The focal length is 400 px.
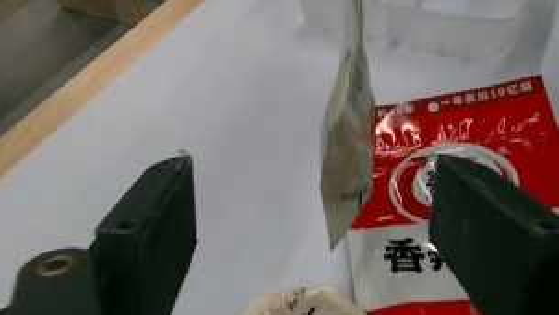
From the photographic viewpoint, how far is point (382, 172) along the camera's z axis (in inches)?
12.11

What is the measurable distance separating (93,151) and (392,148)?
27.8 centimetres

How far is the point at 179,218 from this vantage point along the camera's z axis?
8.9 centimetres

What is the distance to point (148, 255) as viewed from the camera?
0.072 meters

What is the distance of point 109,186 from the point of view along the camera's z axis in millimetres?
354

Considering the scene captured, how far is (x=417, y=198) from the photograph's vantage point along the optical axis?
290mm

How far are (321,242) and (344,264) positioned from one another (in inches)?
0.89

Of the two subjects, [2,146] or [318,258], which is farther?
[2,146]

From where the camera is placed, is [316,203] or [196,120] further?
[196,120]

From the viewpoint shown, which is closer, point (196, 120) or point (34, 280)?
point (34, 280)

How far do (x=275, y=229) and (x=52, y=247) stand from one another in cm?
18.5

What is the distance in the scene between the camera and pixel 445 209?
9.7 cm

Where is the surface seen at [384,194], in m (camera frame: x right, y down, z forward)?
(0.078, 0.027, 0.298)

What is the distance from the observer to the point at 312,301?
241mm

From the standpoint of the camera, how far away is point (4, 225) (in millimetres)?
344

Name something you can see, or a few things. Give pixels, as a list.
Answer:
- pouch (351, 124)

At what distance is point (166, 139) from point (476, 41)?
0.299 metres

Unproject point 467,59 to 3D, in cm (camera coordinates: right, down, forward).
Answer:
(17.7, -9.2, 38.1)
